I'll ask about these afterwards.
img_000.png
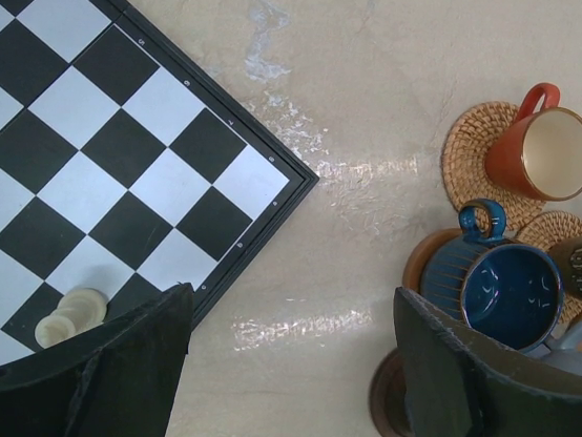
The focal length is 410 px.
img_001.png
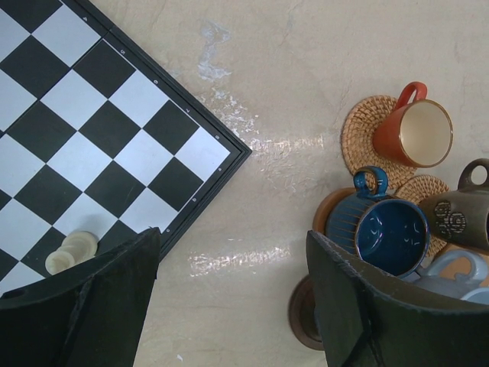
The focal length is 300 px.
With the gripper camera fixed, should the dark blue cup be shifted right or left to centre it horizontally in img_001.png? left
